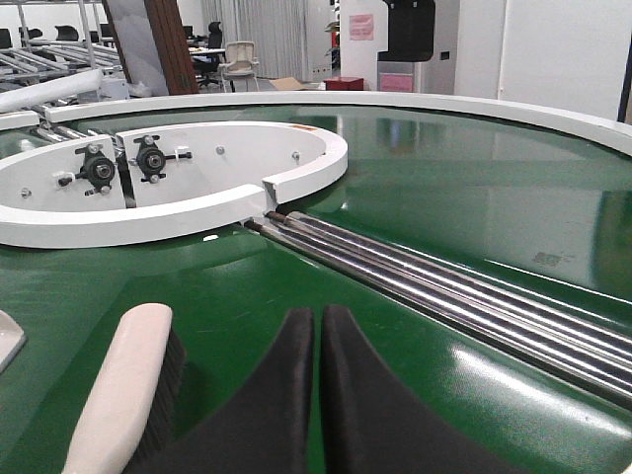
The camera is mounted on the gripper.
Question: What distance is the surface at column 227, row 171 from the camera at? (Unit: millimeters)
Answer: 1131

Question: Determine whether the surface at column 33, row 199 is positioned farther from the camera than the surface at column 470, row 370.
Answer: yes

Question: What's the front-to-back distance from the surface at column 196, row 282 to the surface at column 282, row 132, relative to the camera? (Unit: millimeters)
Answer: 553

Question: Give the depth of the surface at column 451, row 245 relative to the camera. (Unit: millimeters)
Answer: 568

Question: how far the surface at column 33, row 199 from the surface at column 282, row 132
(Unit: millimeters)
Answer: 495

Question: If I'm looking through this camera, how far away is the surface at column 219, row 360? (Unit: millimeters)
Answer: 387

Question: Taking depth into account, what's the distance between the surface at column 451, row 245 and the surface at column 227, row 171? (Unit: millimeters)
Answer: 685

